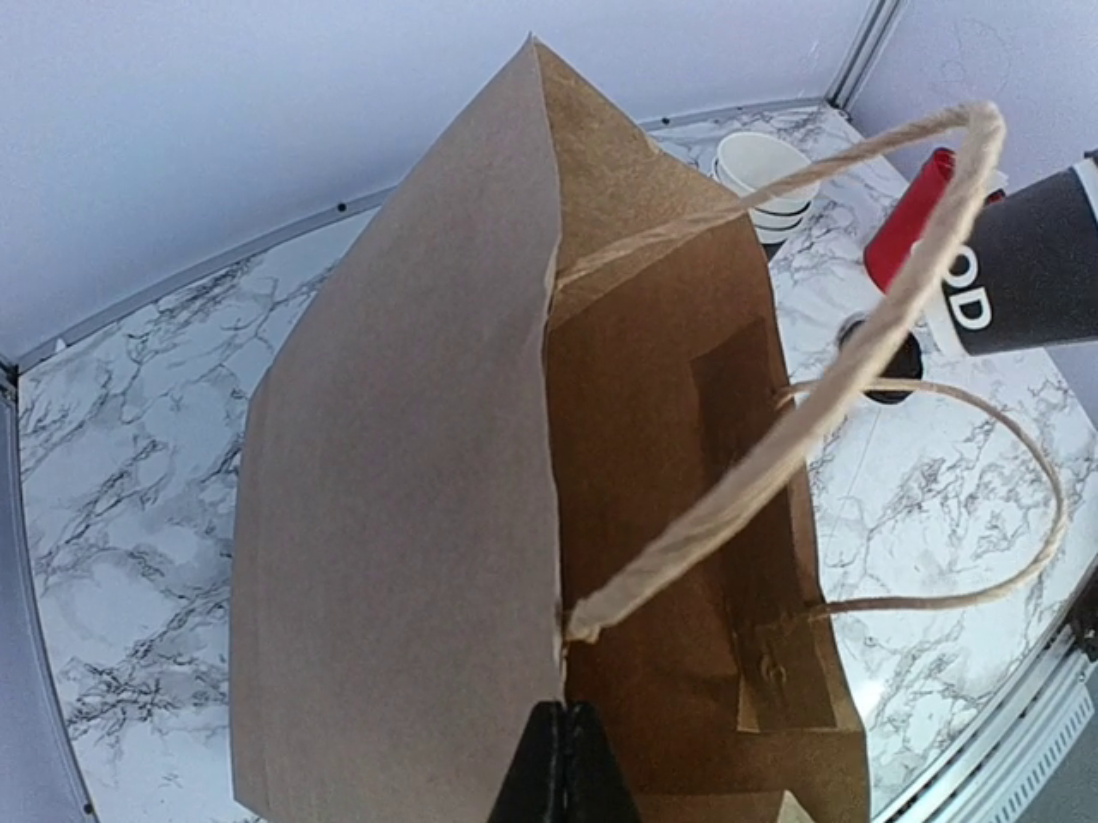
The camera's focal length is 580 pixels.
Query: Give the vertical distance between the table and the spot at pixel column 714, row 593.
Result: ~21 centimeters
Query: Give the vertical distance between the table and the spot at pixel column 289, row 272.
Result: ~0 centimeters
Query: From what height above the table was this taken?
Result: ~41 centimeters
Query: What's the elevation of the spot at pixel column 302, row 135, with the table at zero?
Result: ~9 centimeters
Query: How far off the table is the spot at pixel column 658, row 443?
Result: ~21 centimeters
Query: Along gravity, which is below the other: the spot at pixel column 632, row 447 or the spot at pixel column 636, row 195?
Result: the spot at pixel column 632, row 447
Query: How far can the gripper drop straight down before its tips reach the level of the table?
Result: ~31 centimeters
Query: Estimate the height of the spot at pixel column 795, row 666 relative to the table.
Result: ~23 centimeters
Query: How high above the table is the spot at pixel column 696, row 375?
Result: ~23 centimeters
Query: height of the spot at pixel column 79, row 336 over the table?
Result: ~0 centimeters
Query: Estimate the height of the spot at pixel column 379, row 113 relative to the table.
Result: ~8 centimeters
